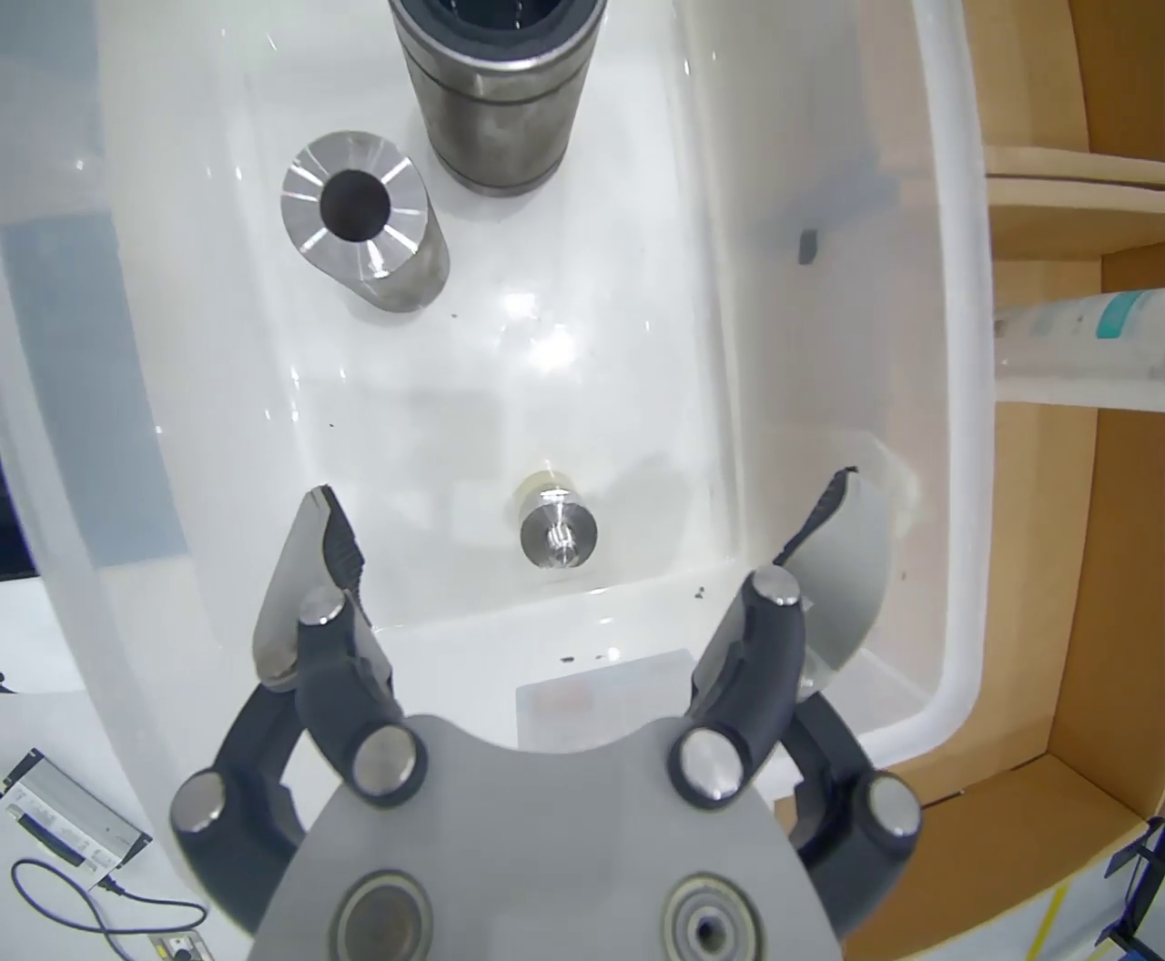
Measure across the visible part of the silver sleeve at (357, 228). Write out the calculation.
Real span ≈ 3.6 cm
Endpoints: (303, 256), (427, 194)
Apparent span = √((427 - 303)² + (256 - 194)²) = 139 px
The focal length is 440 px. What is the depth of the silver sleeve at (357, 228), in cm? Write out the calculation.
Distance = focal length × real span / apparent span = 440 × 3.6 / 139 = 11.4 cm
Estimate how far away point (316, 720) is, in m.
0.07
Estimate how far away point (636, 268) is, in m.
0.17
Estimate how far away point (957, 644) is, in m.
0.10
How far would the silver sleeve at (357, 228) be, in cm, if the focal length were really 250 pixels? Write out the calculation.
Distance = focal length × real span / apparent span = 250 × 3.6 / 139 = 6.5 cm
